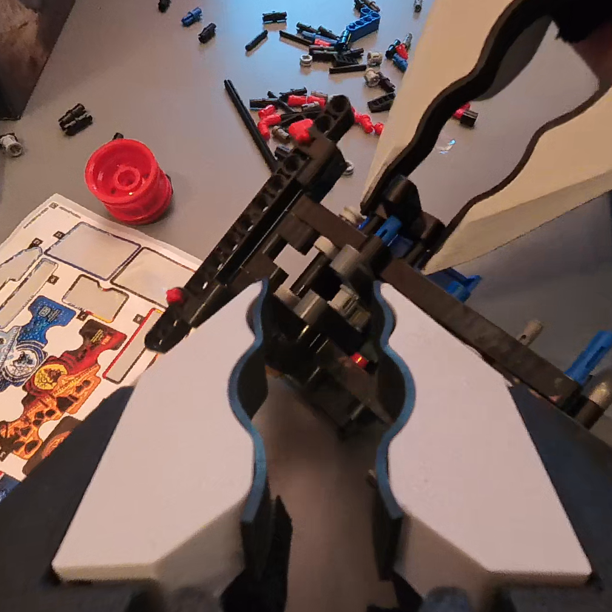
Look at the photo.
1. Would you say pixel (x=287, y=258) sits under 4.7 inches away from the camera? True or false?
false
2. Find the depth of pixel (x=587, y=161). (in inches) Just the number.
4.7
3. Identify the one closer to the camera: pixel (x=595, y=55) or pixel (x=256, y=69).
pixel (x=595, y=55)
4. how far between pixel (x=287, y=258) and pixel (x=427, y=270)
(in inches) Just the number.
3.3
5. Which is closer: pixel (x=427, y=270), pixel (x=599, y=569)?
pixel (x=599, y=569)
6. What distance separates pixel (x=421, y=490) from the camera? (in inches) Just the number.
2.8
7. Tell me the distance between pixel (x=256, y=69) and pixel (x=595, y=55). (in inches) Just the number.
7.8
